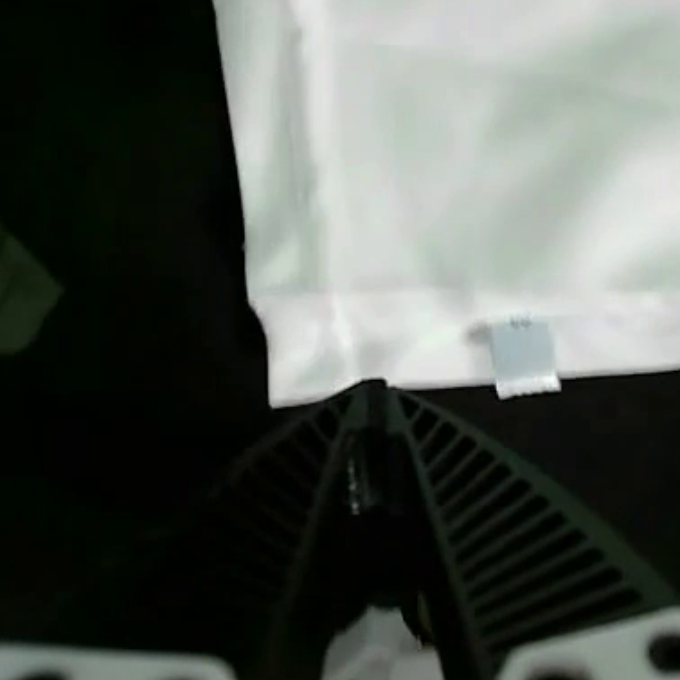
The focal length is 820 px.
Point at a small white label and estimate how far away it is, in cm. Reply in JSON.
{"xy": [526, 358], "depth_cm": 18.1}
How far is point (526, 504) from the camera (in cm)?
10.1
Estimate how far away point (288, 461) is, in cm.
10.8
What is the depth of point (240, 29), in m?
0.16
